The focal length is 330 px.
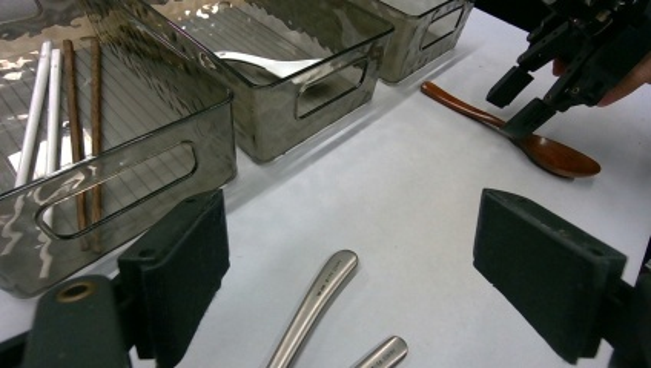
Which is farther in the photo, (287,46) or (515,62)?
(515,62)

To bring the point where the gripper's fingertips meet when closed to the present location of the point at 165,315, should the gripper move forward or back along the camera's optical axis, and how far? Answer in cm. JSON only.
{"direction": "back", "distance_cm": 4.7}

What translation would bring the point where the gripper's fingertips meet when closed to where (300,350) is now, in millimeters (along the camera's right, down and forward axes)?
(-24, 89, 77)

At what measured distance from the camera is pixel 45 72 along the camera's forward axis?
29.5 cm

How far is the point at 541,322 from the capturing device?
0.076m

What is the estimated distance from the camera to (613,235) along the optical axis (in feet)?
0.894

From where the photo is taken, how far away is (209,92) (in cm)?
22.6

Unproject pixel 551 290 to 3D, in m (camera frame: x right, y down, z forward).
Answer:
(0.050, 0.023, 0.072)

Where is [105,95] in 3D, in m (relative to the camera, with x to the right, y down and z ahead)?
(-0.195, -0.078, 0.294)

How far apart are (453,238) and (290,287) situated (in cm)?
12.8

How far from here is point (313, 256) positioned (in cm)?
22.7

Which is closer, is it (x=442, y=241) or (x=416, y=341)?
(x=416, y=341)

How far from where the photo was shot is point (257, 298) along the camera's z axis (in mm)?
204

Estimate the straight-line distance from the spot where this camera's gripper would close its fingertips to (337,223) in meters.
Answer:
0.135

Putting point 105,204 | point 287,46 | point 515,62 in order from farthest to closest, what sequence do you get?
1. point 515,62
2. point 287,46
3. point 105,204

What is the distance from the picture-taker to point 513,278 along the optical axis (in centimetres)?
8.4

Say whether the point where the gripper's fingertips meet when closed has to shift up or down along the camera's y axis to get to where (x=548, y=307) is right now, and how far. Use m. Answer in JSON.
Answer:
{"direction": "down", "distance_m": 0.021}

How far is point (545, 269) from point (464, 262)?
0.582ft

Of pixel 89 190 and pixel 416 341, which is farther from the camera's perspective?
pixel 89 190

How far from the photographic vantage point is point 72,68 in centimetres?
30.7

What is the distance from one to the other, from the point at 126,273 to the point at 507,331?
0.227 m

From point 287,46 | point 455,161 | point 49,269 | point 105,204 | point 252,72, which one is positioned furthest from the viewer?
point 287,46

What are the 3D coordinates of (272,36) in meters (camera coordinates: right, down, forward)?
(-0.061, -0.176, 0.394)

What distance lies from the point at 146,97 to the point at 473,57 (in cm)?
38.5

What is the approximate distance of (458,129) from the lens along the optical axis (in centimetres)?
33.2

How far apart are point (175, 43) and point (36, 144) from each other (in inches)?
5.12

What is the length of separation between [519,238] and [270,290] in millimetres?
161
